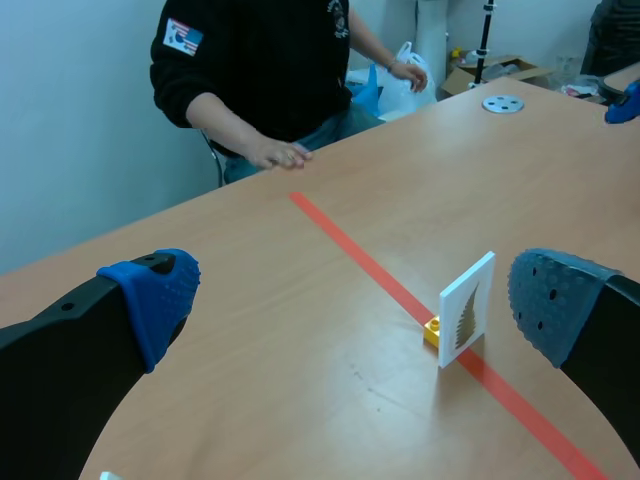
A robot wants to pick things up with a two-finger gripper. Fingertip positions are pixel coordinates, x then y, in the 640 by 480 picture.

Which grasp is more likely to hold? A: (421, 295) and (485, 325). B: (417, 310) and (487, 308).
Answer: A

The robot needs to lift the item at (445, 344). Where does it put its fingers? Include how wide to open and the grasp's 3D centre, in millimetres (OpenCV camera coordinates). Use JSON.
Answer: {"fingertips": [[438, 328], [494, 273]], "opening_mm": 85, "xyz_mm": [125, 44, 339]}

